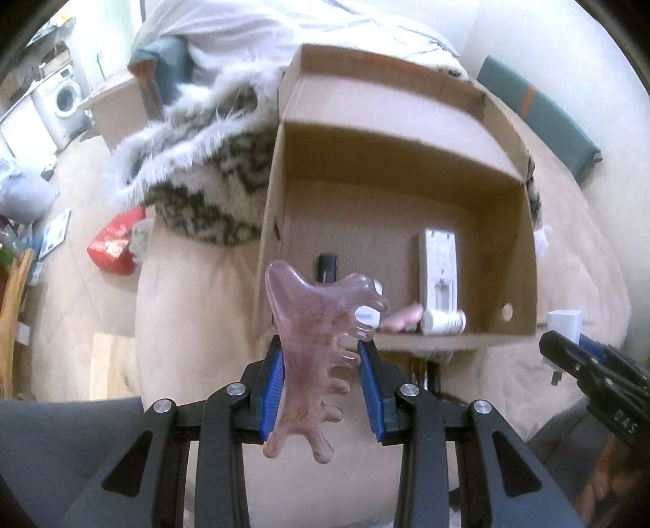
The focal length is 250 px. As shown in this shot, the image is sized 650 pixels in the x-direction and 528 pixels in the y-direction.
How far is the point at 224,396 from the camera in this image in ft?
0.234

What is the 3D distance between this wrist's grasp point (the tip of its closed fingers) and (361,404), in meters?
0.140

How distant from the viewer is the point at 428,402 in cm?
6.8

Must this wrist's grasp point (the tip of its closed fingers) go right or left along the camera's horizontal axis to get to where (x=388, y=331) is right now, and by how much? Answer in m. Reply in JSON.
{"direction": "right", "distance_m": 0.069}

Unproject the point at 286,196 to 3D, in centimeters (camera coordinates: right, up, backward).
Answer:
(-4.2, 9.1, -27.5)

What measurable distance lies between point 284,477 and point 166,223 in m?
0.328

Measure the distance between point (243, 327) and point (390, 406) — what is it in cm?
20.7

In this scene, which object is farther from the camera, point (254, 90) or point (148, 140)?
point (148, 140)

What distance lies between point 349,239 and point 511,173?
21.3 cm

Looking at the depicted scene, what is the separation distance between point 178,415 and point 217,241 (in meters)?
0.254

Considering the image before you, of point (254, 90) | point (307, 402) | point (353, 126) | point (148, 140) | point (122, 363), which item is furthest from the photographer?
point (122, 363)

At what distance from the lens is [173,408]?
63 mm

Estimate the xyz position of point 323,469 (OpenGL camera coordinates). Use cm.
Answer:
(0.0, -19.0, -19.3)

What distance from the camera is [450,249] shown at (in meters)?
0.272

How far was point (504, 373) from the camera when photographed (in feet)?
0.821

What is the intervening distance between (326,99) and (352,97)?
1.31 inches

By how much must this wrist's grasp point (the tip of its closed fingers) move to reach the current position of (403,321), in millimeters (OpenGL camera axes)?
(83, -12, -116)

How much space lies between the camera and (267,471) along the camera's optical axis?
0.611ft

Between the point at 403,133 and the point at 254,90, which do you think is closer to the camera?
the point at 403,133

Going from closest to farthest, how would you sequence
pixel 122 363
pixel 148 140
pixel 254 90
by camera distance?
pixel 254 90, pixel 148 140, pixel 122 363

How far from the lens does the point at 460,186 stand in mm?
254

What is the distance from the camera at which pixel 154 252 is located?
279 millimetres

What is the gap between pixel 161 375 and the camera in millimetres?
214

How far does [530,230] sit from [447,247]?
0.108m

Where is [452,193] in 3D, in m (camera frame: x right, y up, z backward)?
(0.164, 0.105, -0.275)

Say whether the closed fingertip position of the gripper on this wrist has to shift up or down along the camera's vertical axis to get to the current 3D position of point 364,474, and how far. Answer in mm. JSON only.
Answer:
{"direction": "down", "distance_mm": 166}

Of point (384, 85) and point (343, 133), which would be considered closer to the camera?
point (343, 133)
